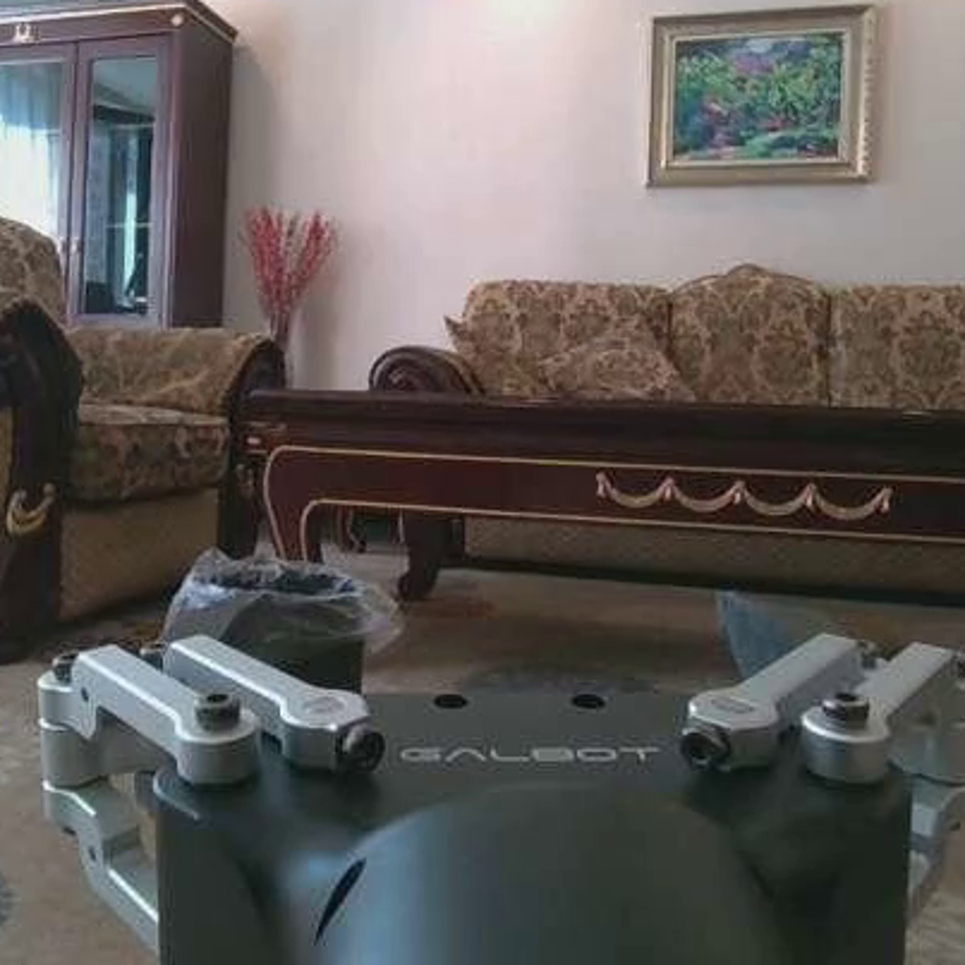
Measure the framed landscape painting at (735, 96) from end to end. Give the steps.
Physical size ≈ 75.9 cm
Endpoints: (652, 99), (870, 93)
Size in the image = √((870 − 652)² + (99 − 93)²) = 218 px
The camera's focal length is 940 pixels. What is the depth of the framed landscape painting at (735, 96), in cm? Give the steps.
Depth = focal length × physical size / size in the image = 940 × 75.9 / 218 = 327.3 cm
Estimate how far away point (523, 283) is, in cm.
335.0
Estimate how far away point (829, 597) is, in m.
2.466
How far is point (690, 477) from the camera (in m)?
1.474
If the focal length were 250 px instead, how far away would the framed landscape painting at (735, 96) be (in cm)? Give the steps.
Depth = focal length × physical size / size in the image = 250 × 75.9 / 218 = 87.0 cm
